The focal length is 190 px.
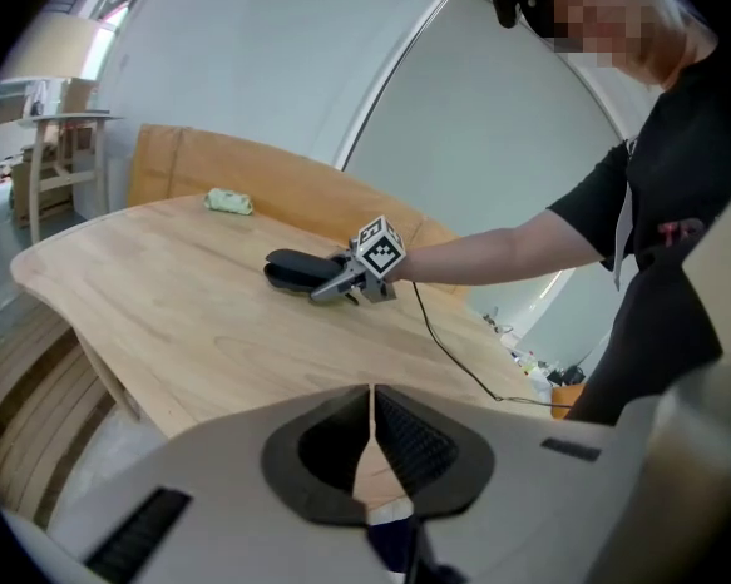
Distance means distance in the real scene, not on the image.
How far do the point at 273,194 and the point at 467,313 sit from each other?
1001 millimetres

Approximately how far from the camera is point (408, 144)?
0.754 metres

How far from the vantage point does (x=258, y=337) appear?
0.873 feet

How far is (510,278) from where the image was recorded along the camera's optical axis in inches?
11.92

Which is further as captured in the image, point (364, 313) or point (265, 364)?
point (364, 313)

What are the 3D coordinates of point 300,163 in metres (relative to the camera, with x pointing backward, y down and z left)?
(-0.629, -0.496, 0.252)

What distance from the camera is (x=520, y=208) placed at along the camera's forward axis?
0.882 metres

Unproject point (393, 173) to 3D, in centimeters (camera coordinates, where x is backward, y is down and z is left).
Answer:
(-82.0, -57.2, -13.1)

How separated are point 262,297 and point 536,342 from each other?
2077 mm

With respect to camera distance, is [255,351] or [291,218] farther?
[291,218]

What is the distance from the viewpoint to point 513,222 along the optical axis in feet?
3.028

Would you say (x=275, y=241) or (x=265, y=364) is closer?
(x=265, y=364)

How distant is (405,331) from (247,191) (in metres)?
0.802

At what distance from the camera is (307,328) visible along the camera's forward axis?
1.083 feet

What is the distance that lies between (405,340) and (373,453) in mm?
278

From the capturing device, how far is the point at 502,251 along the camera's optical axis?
0.288 metres

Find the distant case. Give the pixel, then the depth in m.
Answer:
(295, 270), 0.351 m

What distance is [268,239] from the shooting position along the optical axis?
1.748 ft
